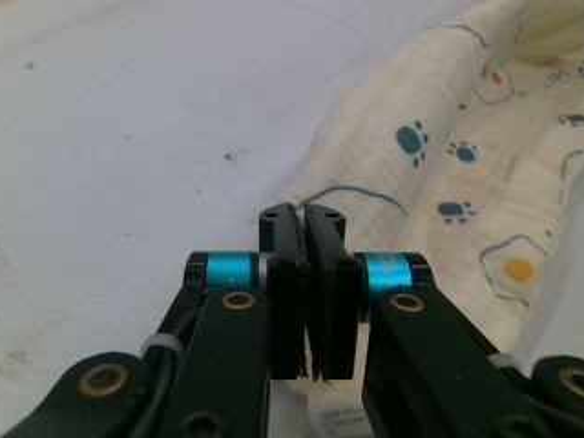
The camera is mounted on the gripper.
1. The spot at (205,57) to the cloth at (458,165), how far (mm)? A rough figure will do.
174
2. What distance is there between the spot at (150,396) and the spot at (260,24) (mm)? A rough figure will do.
300
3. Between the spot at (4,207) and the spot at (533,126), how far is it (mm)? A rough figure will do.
284
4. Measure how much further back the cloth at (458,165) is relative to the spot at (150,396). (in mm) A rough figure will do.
155
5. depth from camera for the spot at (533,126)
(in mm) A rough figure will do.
239
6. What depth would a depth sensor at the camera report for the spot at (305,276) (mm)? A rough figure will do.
84
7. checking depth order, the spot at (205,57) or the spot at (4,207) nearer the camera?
spot at (4,207)
